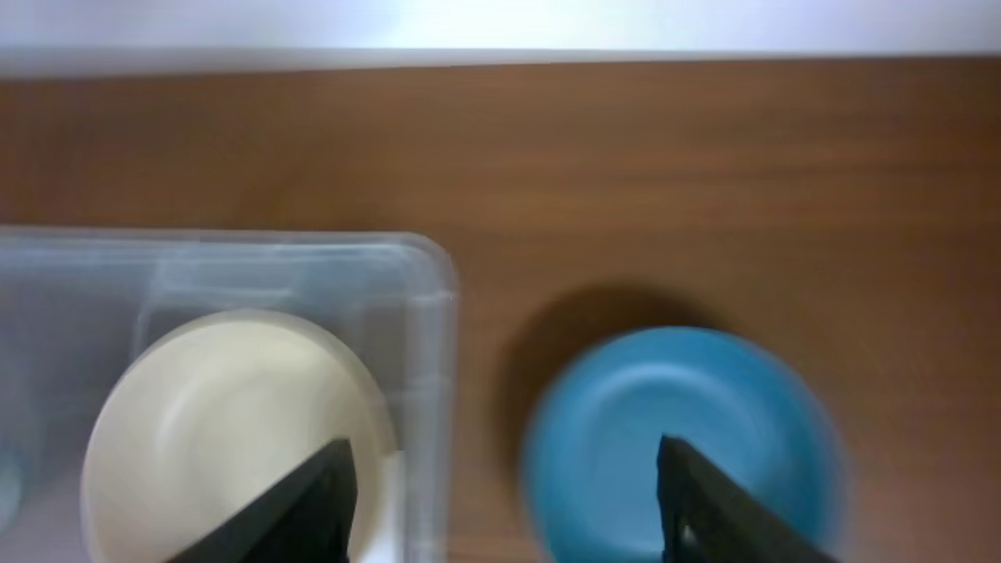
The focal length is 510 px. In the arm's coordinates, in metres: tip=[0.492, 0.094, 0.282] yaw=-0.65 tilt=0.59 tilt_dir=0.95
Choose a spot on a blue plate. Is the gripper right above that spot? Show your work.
Blue plate: at (690, 383)
Going straight down, the gripper lands at: (504, 390)
Gap right in the image ≈ 0.138 m
Gap up in the image ≈ 0.007 m
Image right, in the arm's axes = (cos(yaw), sin(yaw)) = (cos(-0.65), sin(-0.65)) = (0.796, -0.605)
Image up, in the arm's axes = (-sin(yaw), cos(yaw)) = (0.605, 0.796)
Move = gap right · image right + gap up · image up = 0.138 · (0.796, -0.605) + 0.007 · (0.605, 0.796) = (0.114, -0.078) m
Goal = tip + move = (0.492, 0.094) + (0.114, -0.078) = (0.606, 0.016) m
Length of the move = √(0.114² + (-0.078)²) = 0.138 m
Lined up (within 0.02 m)? 0.138 ≥ 0.02, so no
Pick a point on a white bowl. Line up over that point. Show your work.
White bowl: at (247, 388)
Going straight down, the gripper lands at: (504, 390)
Gap right in the image ≈ -0.182 m
Gap up in the image ≈ 0.001 m
Image right, in the arm's axes = (cos(yaw), sin(yaw)) = (cos(-0.65), sin(-0.65)) = (0.796, -0.605)
Image up, in the arm's axes = (-sin(yaw), cos(yaw)) = (0.605, 0.796)
Move = gap right · image right + gap up · image up = -0.182 · (0.796, -0.605) + 0.001 · (0.605, 0.796) = (-0.144, 0.111) m
Goal = tip + move = (0.492, 0.094) + (-0.144, 0.111) = (0.348, 0.205) m
Length of the move = √((-0.144)² + 0.111²) = 0.182 m
Lined up before the move (within 0.02 m)? 0.182 ≥ 0.02, so no
